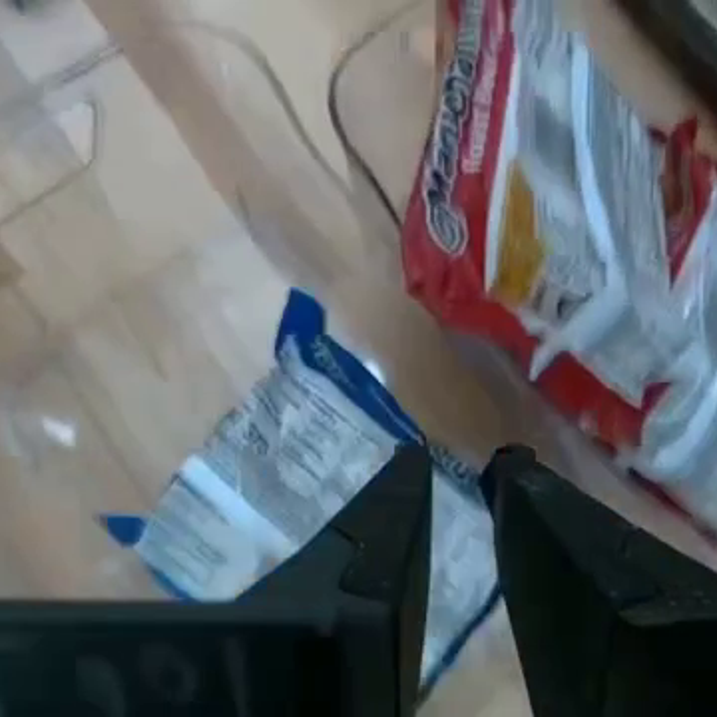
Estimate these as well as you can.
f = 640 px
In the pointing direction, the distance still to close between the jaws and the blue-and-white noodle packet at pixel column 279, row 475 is 104 mm.
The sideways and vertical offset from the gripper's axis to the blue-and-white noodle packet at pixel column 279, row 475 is 56 mm left and 62 mm down.
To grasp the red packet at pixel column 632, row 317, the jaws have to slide right.
